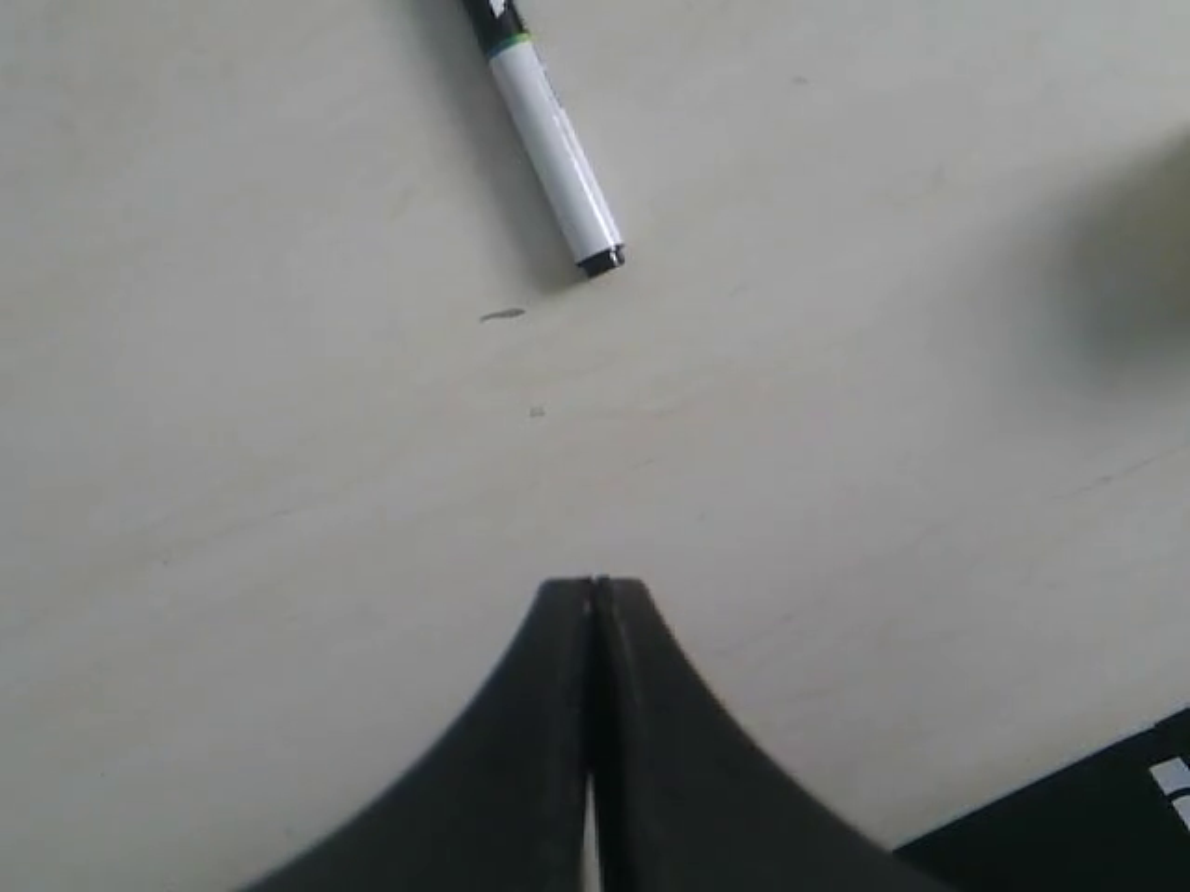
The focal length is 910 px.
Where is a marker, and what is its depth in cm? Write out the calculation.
Location: (543, 125)
Endpoints: (522, 142), (568, 121)
Apparent size = √((568 − 522)² + (142 − 121)²) = 51 px
True size ≈ 1.5 cm
Distance = focal length × true size ÷ apparent size = 910 × 1.5 ÷ 51 = 26.8 cm
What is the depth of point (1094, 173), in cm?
28.4
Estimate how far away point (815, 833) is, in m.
0.066
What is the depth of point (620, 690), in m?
0.088
